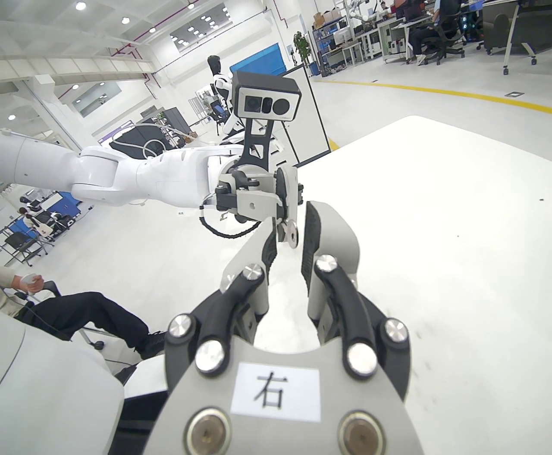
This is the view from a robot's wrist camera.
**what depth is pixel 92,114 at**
552.1 centimeters

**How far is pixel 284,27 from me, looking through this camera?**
566.8 centimeters

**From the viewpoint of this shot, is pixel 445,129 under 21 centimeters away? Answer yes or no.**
no

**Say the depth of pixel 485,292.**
21.2 centimeters

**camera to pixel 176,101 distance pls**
617.2 centimeters

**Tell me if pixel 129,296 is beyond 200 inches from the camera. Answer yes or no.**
no

